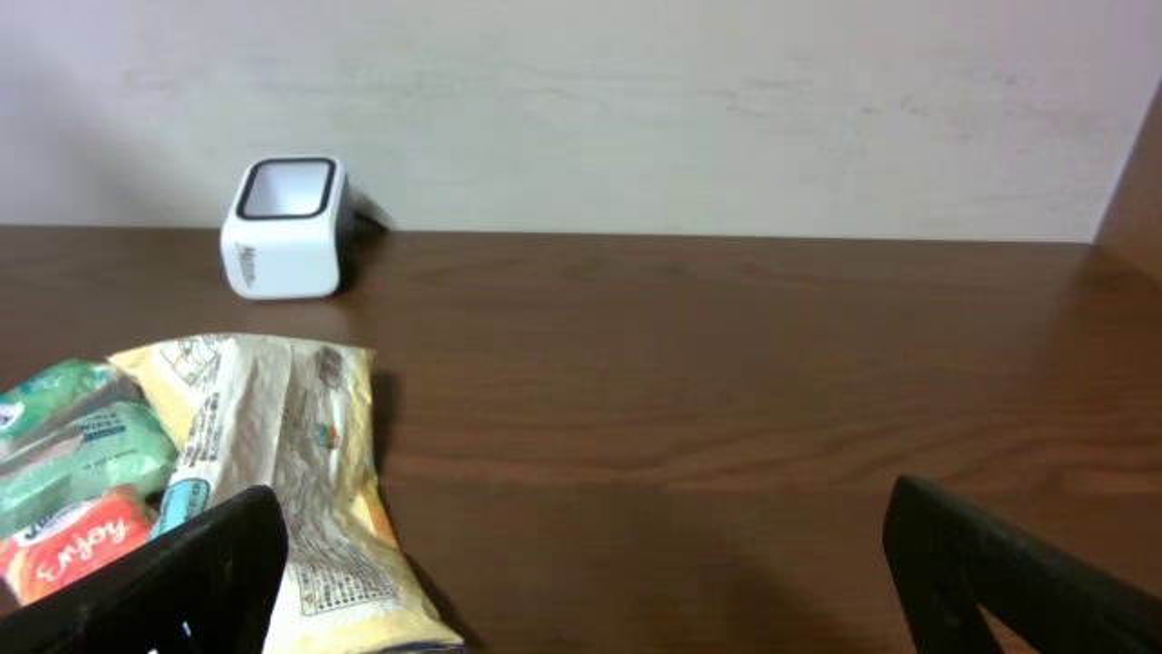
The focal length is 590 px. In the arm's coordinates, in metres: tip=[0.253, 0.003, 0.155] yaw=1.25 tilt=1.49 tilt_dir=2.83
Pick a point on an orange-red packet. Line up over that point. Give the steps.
Orange-red packet: pixel (82, 536)
Spot straight below the gripper: below the picture
Offset right in the picture ≈ -0.199 m
Offset up in the picture ≈ 0.094 m
Picture right, in the arm's axes = (cos(yaw), sin(yaw)) = (cos(1.25), sin(1.25)) = (0.315, 0.949)
Picture up, in the arm's axes = (-sin(yaw), cos(yaw)) = (-0.949, 0.315)
Move = offset right × picture right + offset up × picture up = -0.199 × (0.315, 0.949) + 0.094 × (-0.949, 0.315) = (-0.152, -0.159) m
New position = tip + move = (0.253, 0.003) + (-0.152, -0.159) = (0.101, -0.156) m
Distance to move = √((-0.152)² + (-0.159)²) = 0.220 m
Lined up before the move (within 0.02 m)? 0.220 ≥ 0.02, so no
